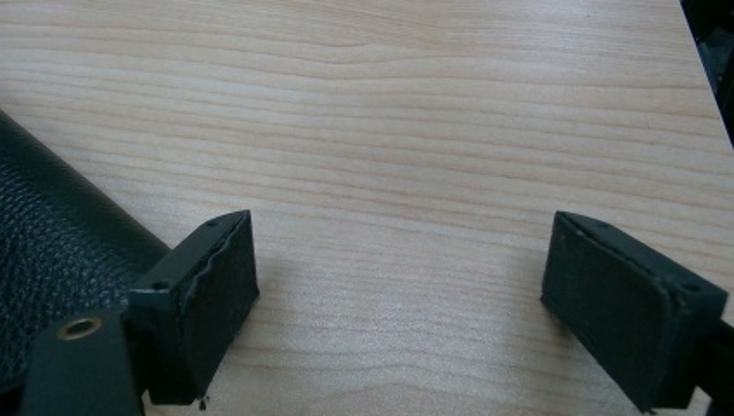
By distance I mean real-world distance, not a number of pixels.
1. Checking: how far is the point at column 456, row 215 from the point at column 184, row 357?
roughly 0.079 metres
2. Check which of the point at column 312, row 44 and the point at column 605, row 177 is farther from the camera.
The point at column 312, row 44 is more distant.
3. How far back from the lens is the point at column 184, row 357?
About 0.060 metres.
